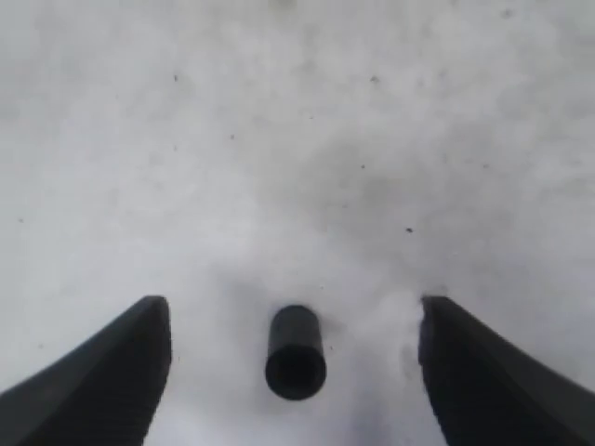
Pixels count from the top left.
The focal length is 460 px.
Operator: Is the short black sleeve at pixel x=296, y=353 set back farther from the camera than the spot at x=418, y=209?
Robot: No.
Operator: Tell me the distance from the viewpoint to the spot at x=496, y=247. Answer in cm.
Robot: Approximately 15.6 cm.
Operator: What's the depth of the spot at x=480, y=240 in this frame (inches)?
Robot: Approximately 6.1 in.
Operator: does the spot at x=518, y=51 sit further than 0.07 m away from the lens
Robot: Yes.
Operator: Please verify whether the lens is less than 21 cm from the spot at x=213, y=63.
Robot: Yes.
